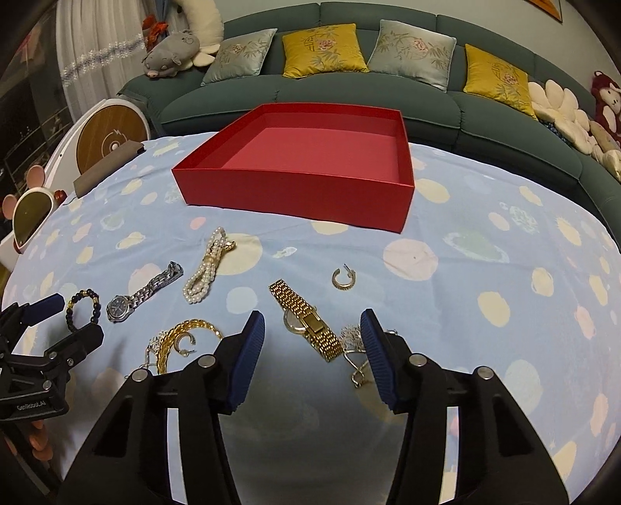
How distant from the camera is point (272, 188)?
20.2 cm

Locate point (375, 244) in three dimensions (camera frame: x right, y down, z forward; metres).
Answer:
(0.054, -0.006, 0.196)

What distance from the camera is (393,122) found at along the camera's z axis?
12.90 inches

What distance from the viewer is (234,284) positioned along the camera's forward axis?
17.7 cm

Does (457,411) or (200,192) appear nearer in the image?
(457,411)

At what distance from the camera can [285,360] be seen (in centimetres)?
13.7

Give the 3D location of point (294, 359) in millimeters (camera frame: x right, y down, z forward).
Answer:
(-10, 66, 137)

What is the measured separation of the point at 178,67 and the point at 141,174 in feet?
3.741

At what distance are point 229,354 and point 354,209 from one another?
15.3cm

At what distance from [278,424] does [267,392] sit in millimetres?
21

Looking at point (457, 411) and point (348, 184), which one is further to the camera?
point (348, 184)

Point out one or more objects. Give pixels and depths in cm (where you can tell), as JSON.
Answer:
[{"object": "gold watch", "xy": [306, 320], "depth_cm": 14.9}, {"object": "tangled chain", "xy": [355, 359]}]

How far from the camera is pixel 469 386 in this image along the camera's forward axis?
6.1cm

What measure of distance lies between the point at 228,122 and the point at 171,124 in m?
0.376

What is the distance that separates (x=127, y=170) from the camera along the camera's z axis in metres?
0.365

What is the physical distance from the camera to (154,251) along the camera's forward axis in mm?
207

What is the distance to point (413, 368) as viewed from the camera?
0.070 metres

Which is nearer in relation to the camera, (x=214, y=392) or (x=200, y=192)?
(x=214, y=392)
